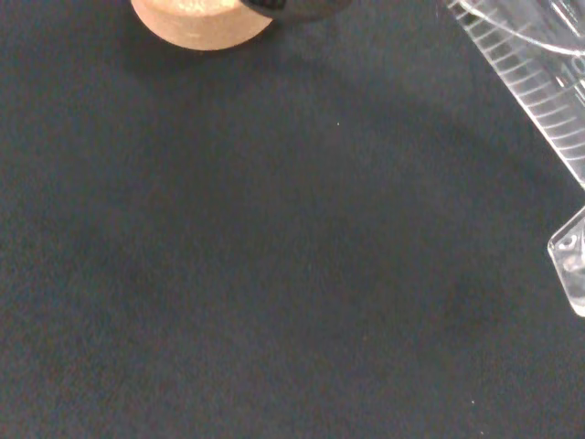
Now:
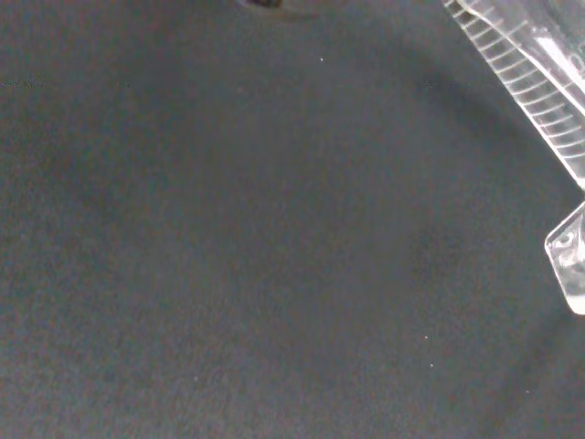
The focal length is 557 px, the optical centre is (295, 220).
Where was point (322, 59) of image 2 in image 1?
[339, 123]
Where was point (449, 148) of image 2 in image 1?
[475, 199]
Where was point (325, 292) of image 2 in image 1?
[359, 354]
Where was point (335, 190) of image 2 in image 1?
[360, 248]
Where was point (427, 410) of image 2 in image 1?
out of view
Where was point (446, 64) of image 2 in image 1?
[463, 117]
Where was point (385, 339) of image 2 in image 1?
[427, 404]
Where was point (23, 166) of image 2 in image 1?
[56, 244]
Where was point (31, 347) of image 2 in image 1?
[61, 425]
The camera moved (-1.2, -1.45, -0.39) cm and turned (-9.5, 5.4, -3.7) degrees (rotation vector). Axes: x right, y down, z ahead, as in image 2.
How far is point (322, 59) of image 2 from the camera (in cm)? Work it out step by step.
Same point in image 1: (339, 123)
Lens distortion: small
With the camera's turn undone = (339, 123) rotated by (9.5, -5.4, 3.7) degrees = (297, 26)
Disparity in y = 26 - 59 = -33 px
Pixels from centre = 26 - 220 = -194 px
Depth = (focal length · move down - pixels from centre · move ahead) / disparity = (557 · (-1.45) - (-194) · (-0.39)) / (-33) = (-807.65 - 75.66) / (-33) = -883.31 / (-33) = 26.8 cm
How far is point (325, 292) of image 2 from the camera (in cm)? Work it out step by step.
Same point in image 1: (359, 354)
Lens distortion: small
With the camera's turn undone = (359, 354) rotated by (9.5, -5.4, 3.7) degrees = (300, 261)
Disparity in y = 261 - 292 = -31 px
Pixels from centre = 261 - 220 = 41 px
Depth = (focal length · move down - pixels from centre · move ahead) / disparity = (557 · (-1.45) - 41 · (-0.39)) / (-31) = (-807.65 - (-15.99)) / (-31) = -791.66 / (-31) = 25.5 cm
